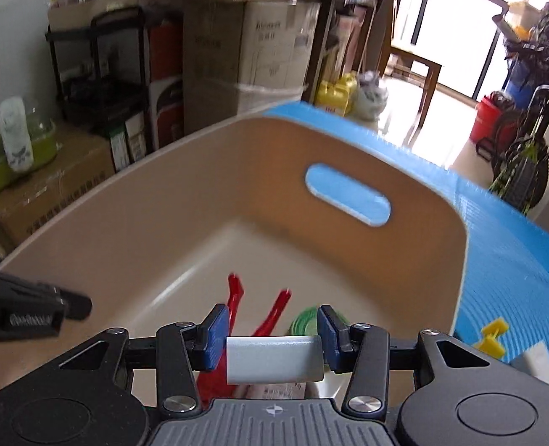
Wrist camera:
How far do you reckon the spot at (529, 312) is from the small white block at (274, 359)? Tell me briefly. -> About 37.1 centimetres.
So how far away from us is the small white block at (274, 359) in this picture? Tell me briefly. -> Depth: 11.1 centimetres.
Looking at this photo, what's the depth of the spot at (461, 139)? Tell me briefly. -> Looks like 178.2 centimetres.
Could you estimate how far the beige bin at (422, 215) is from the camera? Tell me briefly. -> 22.5 centimetres or so.
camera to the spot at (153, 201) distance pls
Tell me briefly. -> The camera is 21.5 centimetres from the spot at (153, 201).
